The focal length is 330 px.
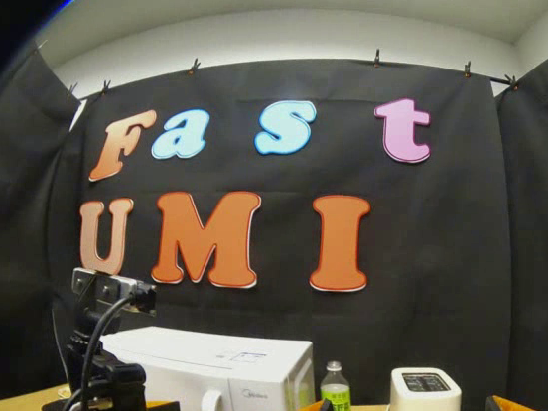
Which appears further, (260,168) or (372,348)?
(260,168)

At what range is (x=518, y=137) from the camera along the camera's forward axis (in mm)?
935

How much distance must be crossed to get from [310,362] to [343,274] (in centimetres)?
37.8

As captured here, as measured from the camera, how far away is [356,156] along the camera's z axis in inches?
40.43

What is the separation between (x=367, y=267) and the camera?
2.896 feet

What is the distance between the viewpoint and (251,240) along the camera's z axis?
3.261ft

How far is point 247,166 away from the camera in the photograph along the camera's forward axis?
108.5cm

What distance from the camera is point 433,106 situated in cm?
105.9

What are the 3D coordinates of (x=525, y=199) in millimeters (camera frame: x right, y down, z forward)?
(818, -59, 820)

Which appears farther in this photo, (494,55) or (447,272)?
(494,55)

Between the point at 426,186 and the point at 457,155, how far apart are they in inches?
7.29

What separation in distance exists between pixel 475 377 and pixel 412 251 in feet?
1.597

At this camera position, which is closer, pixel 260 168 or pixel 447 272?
pixel 447 272

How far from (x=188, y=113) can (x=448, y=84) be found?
1.025 meters

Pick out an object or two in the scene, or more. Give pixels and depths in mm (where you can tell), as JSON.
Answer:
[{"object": "green-labelled bottle", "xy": [337, 399]}, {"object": "cream appliance", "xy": [424, 408], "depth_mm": 386}, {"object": "microwave", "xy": [228, 373], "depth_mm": 373}]

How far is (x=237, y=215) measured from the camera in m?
1.019

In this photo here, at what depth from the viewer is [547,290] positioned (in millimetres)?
603

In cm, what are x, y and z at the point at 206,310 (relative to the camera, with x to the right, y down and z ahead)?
(-22.8, 34.2, 93.3)
